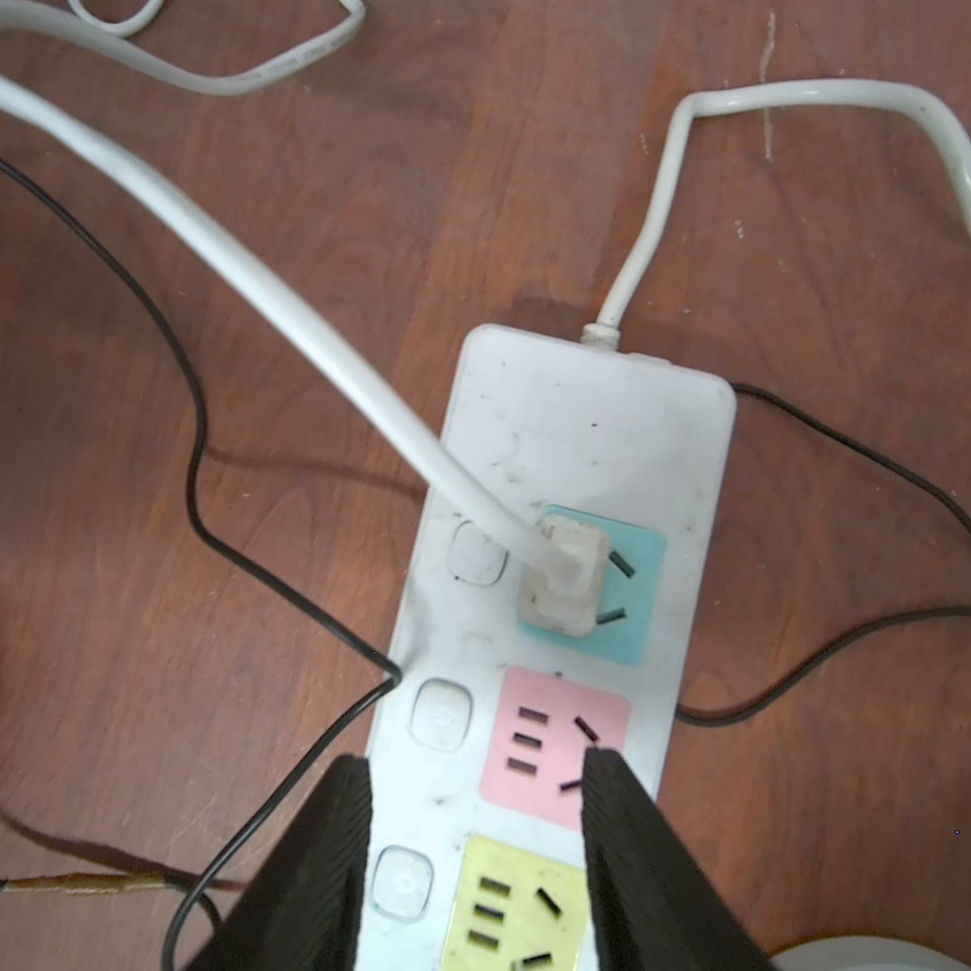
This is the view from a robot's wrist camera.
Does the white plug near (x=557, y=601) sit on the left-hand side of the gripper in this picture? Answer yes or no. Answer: no
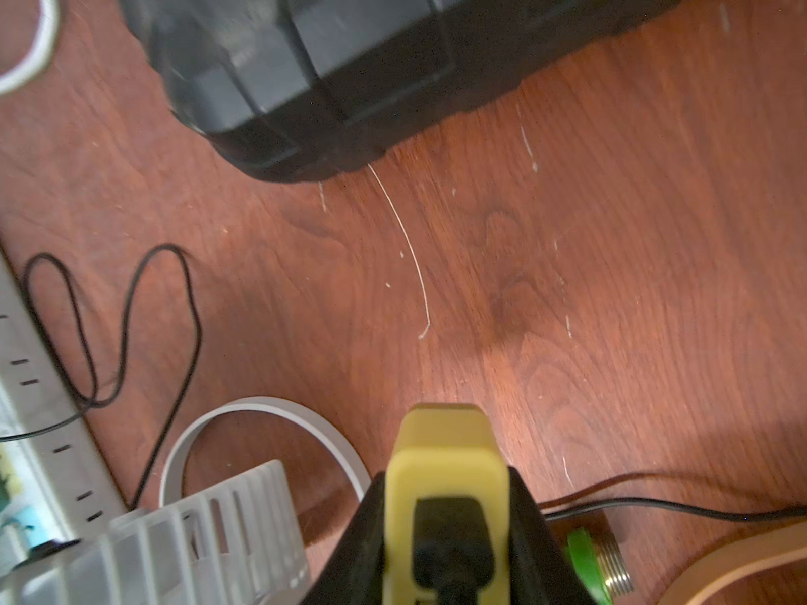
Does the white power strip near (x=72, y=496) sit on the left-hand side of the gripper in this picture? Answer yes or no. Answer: yes
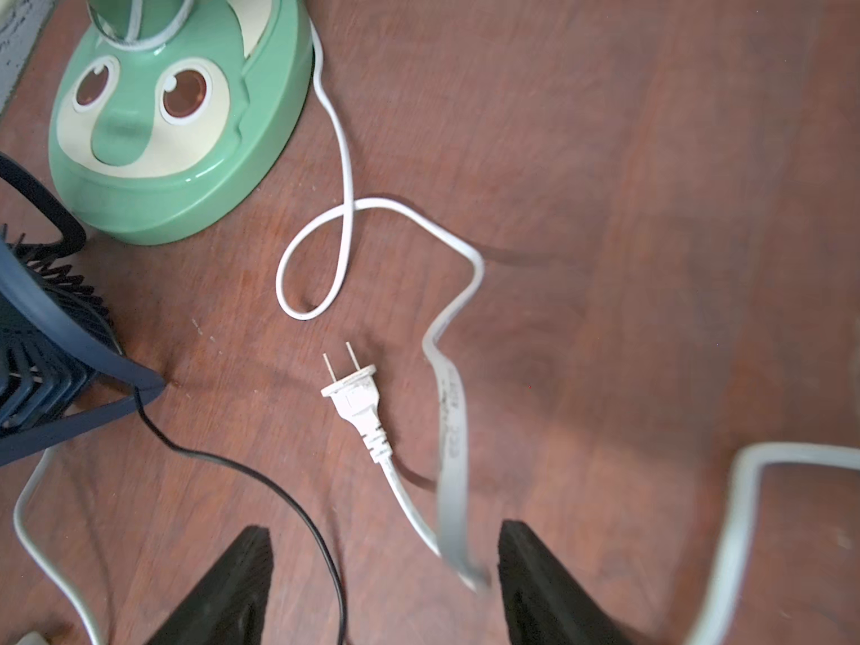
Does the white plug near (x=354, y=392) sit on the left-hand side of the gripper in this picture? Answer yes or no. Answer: yes
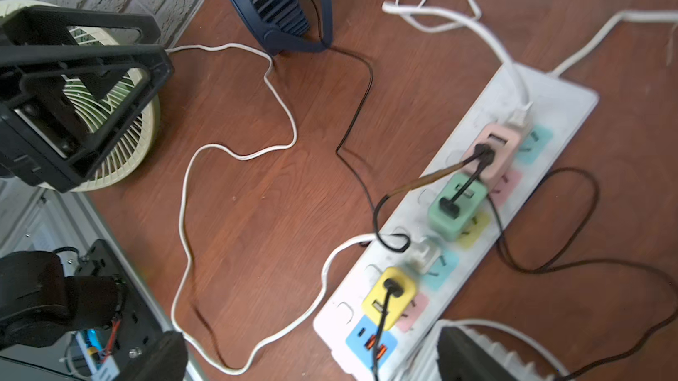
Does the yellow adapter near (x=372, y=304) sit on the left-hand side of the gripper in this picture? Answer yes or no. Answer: no
